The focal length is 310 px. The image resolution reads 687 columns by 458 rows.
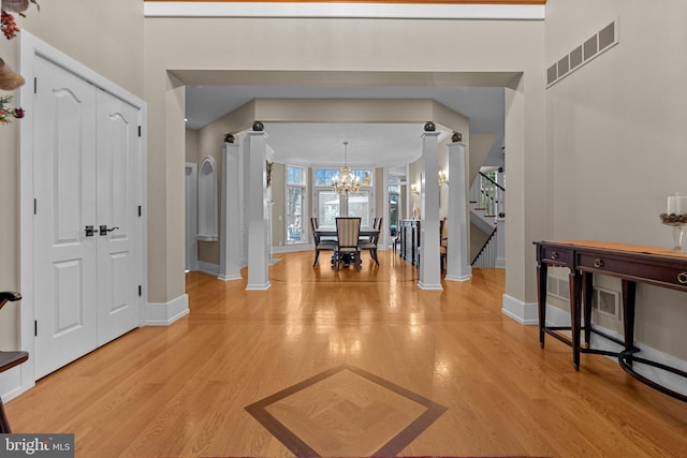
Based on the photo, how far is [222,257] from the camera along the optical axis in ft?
18.0

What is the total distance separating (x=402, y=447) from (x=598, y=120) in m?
2.64

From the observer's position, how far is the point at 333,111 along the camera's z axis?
478cm

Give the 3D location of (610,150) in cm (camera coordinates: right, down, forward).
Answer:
(194, -57, 225)

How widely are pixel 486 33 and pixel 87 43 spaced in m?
3.42

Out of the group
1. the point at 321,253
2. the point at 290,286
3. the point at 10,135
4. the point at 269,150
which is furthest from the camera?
the point at 321,253

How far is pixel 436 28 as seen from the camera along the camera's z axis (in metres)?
2.99

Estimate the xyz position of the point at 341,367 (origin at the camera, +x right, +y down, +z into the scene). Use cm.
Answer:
(-1, 93, 208)

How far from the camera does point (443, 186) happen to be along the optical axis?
6953 millimetres

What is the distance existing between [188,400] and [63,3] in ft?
8.99

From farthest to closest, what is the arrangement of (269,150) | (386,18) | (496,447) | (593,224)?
(269,150) > (386,18) > (593,224) > (496,447)

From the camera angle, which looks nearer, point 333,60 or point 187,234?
point 333,60

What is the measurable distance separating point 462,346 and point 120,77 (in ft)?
11.9

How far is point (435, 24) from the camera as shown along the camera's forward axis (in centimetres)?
299

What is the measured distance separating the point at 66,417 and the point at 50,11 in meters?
2.48

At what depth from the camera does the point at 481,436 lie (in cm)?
140

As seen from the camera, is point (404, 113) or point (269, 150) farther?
point (269, 150)

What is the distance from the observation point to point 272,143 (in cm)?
737

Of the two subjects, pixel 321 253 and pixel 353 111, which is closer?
pixel 353 111

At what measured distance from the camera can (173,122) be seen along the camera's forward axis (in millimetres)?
3086

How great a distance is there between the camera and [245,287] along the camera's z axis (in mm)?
4660

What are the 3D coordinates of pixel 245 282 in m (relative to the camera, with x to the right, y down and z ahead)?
(-1.62, 0.89, 5.11)

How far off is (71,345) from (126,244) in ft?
2.89
